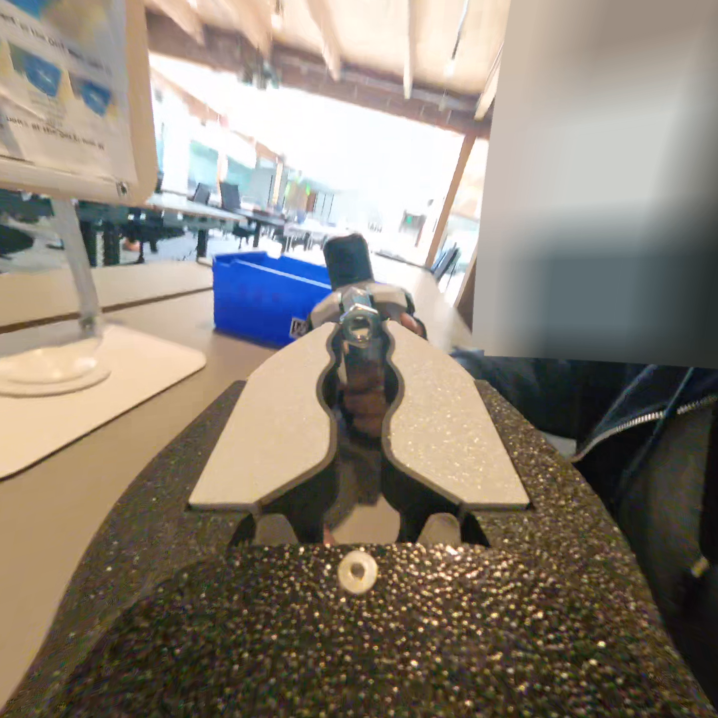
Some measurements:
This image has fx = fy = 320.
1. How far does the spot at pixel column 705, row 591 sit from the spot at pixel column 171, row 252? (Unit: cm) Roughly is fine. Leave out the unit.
447
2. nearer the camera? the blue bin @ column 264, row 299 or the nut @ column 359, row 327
nut
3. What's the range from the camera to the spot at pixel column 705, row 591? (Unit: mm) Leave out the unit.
199
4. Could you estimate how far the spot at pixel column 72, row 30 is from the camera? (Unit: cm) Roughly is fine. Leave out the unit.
26
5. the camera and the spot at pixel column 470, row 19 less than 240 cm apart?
nope
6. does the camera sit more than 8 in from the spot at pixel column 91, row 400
yep
